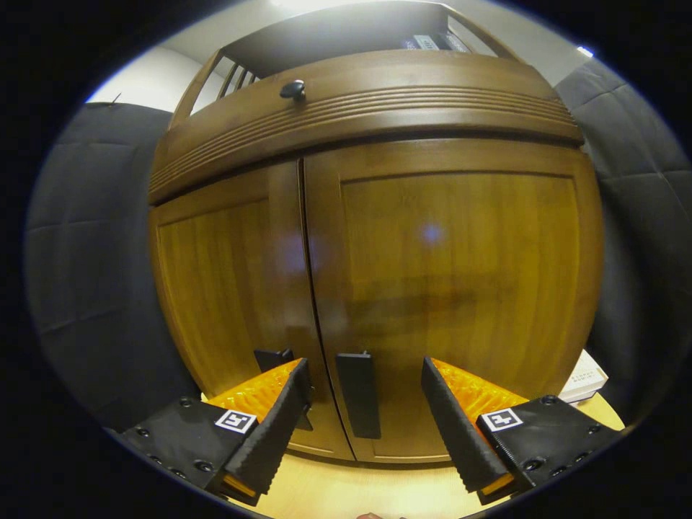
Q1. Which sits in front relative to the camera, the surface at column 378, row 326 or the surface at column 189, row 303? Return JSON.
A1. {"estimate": "surface at column 378, row 326"}

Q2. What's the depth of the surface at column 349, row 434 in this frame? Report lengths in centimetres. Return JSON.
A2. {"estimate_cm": 22.5}

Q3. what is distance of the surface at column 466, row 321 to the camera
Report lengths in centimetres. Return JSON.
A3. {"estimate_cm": 16.9}

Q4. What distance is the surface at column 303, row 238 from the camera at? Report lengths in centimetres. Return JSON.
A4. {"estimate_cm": 19.8}

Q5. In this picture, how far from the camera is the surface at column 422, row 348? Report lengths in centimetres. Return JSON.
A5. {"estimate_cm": 18.3}

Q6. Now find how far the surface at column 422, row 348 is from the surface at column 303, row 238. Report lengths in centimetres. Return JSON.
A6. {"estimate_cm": 15.2}

